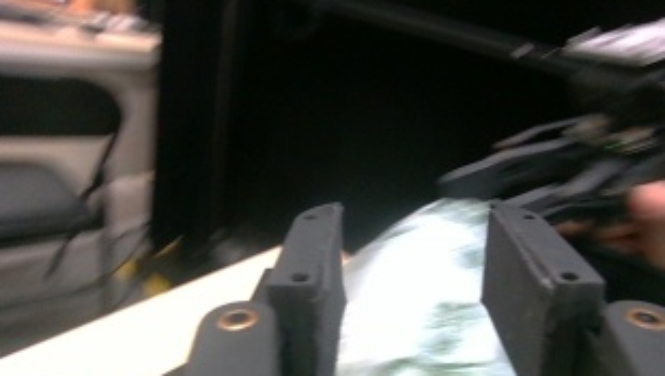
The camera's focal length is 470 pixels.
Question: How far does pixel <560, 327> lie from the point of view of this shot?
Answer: 0.074 m

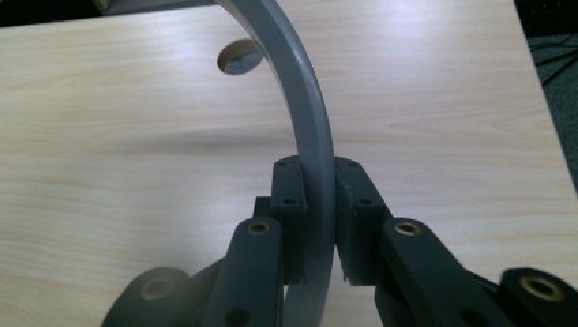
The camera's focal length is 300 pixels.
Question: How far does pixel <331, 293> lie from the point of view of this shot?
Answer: 0.186 m

